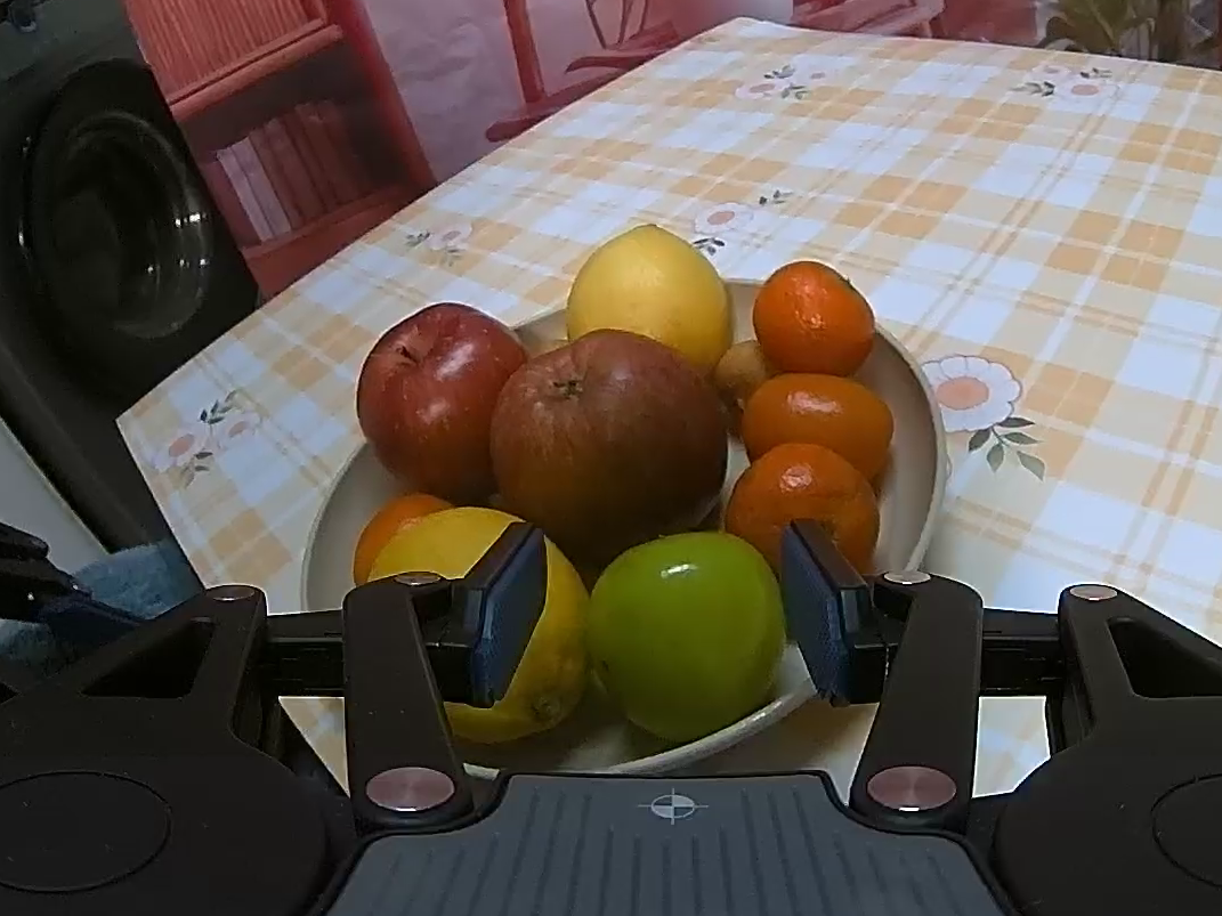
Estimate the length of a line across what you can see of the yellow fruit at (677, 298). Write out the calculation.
Actual span ≈ 5.2 cm
Opposite edges: (578, 273), (731, 313)
Span in pixels = √((731 − 578)² + (313 − 273)²) = 158 px
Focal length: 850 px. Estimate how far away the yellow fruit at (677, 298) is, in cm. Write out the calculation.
Distance from the camera = focal length × actual span ÷ span in pixels = 850 × 5.2 ÷ 158 = 28.0 cm
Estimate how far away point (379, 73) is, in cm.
70.5
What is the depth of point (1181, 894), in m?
0.040
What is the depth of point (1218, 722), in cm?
5.7
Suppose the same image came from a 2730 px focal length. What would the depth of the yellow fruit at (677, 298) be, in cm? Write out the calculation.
Distance from the camera = focal length × actual span ÷ span in pixels = 2730 × 5.2 ÷ 158 = 89.8 cm
